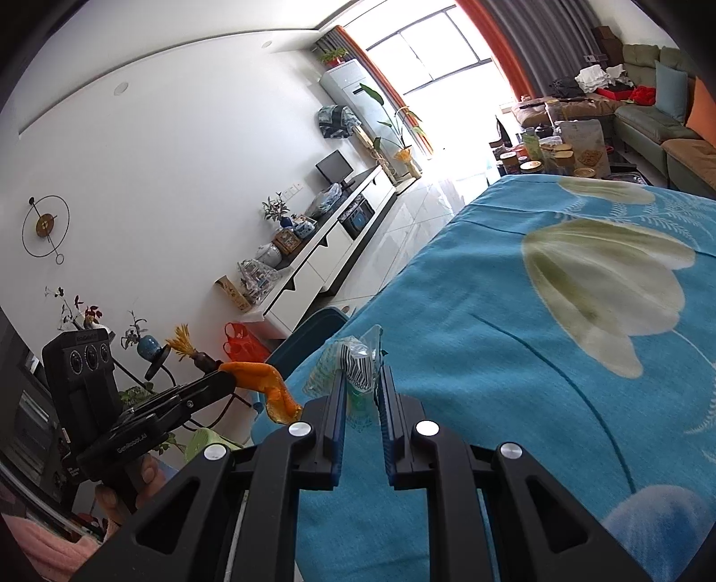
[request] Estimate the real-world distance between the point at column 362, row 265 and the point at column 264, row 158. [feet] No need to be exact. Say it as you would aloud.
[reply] four feet
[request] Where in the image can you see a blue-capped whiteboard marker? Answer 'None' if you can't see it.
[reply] None
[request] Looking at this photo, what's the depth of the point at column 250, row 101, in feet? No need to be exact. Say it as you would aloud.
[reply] six feet
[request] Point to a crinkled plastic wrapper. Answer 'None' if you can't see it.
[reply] column 354, row 363
